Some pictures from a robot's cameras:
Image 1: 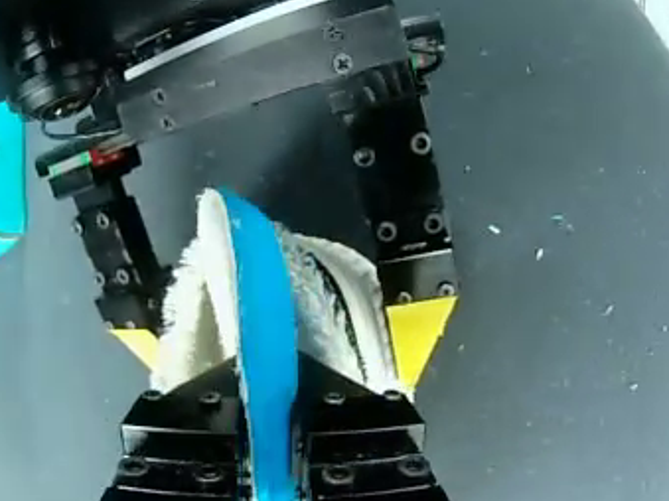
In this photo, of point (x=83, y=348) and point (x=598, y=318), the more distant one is point (x=83, y=348).
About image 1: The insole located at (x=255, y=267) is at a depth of 9.7 centimetres.
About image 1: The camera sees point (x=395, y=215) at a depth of 10.3 centimetres.
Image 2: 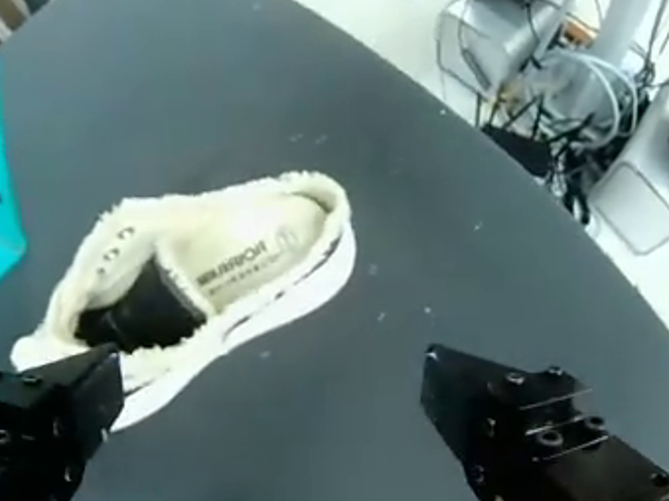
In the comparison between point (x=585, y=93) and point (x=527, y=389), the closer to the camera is point (x=527, y=389).
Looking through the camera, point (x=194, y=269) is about 26.9 centimetres away.
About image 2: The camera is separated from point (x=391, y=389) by 25.3 centimetres.
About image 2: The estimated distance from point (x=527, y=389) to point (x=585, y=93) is 106.4 centimetres.
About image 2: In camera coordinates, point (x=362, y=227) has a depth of 28.9 centimetres.
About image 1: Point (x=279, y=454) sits 8.4 centimetres from the camera.
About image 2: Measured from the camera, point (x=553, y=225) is 27.4 centimetres away.
